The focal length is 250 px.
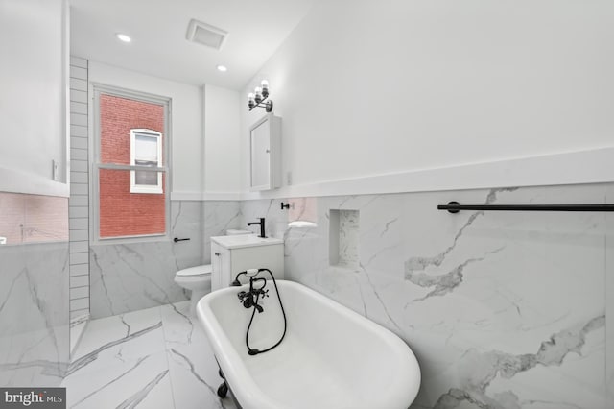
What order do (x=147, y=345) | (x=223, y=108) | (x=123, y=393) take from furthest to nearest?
(x=223, y=108)
(x=147, y=345)
(x=123, y=393)

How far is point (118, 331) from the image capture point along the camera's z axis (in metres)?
2.34

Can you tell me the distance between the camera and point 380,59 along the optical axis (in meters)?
1.36

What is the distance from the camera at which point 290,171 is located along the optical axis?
2186mm

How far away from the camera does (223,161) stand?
3.18 metres

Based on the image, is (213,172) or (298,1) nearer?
(298,1)

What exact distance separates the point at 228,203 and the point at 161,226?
0.82m

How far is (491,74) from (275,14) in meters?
1.72

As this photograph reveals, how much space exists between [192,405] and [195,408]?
1.4 inches

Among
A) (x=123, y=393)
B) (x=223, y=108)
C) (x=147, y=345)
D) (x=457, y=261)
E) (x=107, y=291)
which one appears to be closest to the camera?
(x=457, y=261)

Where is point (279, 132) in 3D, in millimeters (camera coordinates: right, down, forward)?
(-255, -666, 2293)

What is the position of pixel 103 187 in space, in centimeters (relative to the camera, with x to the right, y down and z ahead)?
(-221, -18, 267)

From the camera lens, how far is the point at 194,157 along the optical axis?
122 inches

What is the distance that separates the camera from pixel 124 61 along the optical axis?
257 centimetres

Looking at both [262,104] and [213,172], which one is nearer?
[262,104]

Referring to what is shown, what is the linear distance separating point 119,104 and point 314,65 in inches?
92.2

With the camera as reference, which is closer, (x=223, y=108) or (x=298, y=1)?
(x=298, y=1)

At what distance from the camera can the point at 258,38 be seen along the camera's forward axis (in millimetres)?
2225

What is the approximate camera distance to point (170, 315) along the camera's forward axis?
2.69 meters

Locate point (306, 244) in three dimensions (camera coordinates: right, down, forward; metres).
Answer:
(0.00, 0.31, 1.93)

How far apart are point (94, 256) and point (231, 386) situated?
2592 mm

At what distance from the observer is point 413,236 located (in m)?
1.18

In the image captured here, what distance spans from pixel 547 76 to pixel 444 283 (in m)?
0.82
